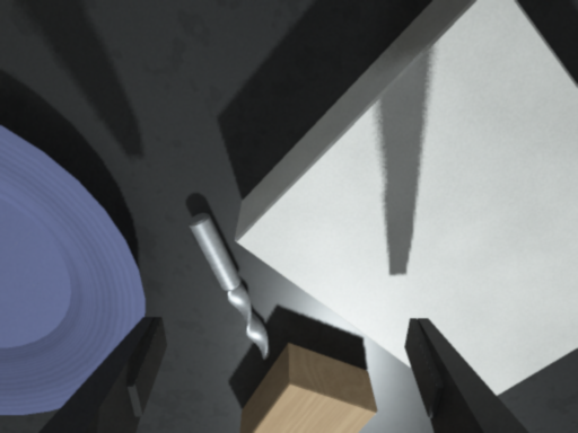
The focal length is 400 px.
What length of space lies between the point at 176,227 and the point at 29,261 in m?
0.063

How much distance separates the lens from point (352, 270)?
0.460 ft

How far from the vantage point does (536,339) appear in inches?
6.21

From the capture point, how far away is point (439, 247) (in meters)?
0.136

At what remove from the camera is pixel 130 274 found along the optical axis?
159 mm

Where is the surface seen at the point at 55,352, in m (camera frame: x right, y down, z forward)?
(-0.108, 0.063, 0.187)

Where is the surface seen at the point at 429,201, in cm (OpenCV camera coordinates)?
(4.5, -0.5, 12.8)

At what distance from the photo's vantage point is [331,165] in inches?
4.78

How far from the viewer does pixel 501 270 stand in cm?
14.1

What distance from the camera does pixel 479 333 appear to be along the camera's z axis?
0.510ft

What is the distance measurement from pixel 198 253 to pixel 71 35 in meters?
0.091

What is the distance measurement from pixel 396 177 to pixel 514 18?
0.050 metres

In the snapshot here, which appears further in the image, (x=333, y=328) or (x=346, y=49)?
(x=333, y=328)

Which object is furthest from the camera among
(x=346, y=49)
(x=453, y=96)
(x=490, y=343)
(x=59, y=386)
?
(x=59, y=386)

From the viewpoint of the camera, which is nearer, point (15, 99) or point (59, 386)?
point (15, 99)

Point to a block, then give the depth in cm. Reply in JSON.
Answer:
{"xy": [309, 396], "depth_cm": 18.1}

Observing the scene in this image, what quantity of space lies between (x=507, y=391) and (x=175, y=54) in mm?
231

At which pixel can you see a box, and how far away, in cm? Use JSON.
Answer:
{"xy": [440, 194], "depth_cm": 12.7}

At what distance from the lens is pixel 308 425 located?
0.626ft
